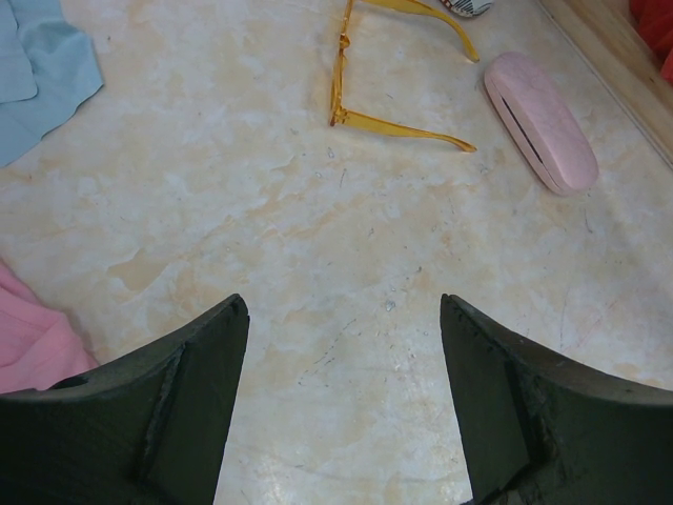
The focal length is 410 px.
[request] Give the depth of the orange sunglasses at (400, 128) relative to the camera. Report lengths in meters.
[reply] 0.360 m
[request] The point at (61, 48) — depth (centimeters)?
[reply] 33.6 cm
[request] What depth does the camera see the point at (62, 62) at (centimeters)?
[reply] 33.4 cm
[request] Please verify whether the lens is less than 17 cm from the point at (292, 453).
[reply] No
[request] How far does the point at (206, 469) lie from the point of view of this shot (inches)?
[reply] 4.2 in
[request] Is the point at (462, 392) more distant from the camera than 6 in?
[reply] No
